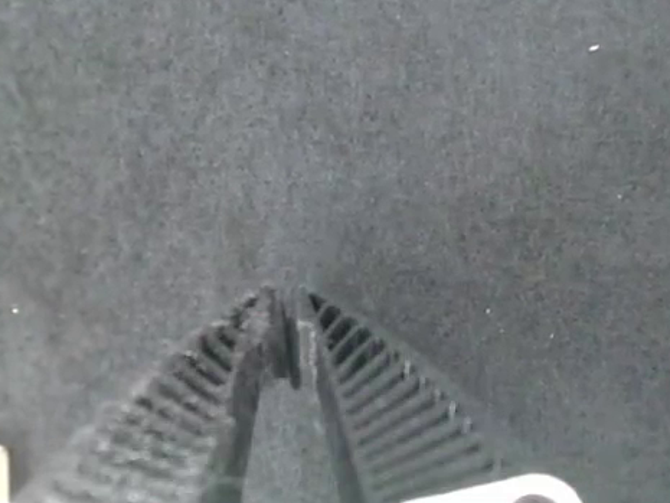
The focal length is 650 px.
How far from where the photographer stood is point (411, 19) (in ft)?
0.437

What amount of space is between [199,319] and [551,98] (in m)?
0.086

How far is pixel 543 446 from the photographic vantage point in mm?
141

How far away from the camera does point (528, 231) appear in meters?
0.136

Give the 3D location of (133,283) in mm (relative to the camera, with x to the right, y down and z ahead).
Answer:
(-42, 7, 139)

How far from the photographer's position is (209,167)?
0.136m

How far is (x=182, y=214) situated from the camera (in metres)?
0.137

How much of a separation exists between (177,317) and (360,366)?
0.050m

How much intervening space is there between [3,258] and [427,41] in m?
0.100

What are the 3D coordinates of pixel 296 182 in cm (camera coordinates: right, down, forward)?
(-0.8, -1.4, 13.6)

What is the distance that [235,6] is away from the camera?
134mm

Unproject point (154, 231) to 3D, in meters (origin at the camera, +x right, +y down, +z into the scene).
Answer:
(-0.038, -0.004, 0.138)

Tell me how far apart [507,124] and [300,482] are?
0.086 meters

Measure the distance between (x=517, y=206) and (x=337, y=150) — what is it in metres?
0.039

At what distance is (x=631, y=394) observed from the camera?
0.139 metres

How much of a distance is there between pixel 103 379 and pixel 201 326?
0.94 inches

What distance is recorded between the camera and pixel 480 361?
13.9cm

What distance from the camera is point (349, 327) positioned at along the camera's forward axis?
11.5 centimetres
